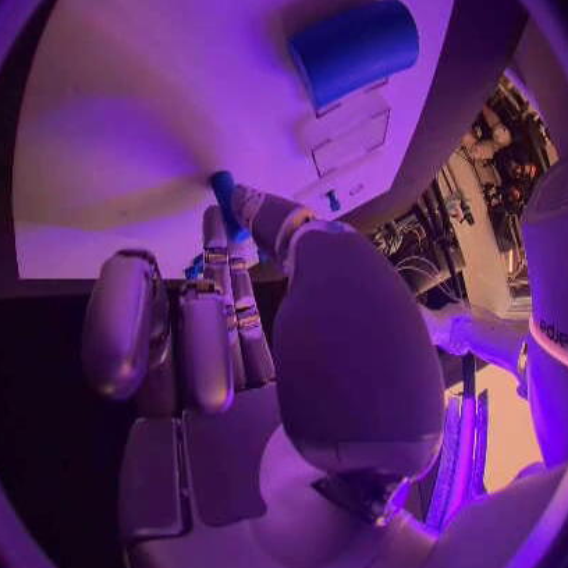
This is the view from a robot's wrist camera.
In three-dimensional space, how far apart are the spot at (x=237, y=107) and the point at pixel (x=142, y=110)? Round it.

2 inches

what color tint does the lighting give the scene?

mostly purple

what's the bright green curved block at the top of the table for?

the curved block at the top is blue, not green, and its purpose isn't clear from the photo.

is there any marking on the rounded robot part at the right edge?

yes, there's some dark lettering on it, partly cut off by the edge of the view.

